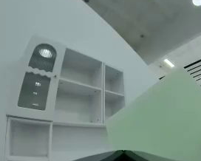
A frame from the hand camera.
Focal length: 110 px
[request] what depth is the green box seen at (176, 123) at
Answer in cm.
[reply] Somewhere near 14.7cm.
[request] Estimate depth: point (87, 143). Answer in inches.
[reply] About 38.4in from the camera.
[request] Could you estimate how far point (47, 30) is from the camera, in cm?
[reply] The camera is 126.4cm from point (47, 30).
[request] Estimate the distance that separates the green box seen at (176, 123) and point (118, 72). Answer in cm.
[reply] 115.9cm
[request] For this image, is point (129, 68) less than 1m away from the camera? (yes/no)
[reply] No.
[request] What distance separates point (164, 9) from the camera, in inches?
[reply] Approximately 159.9in.
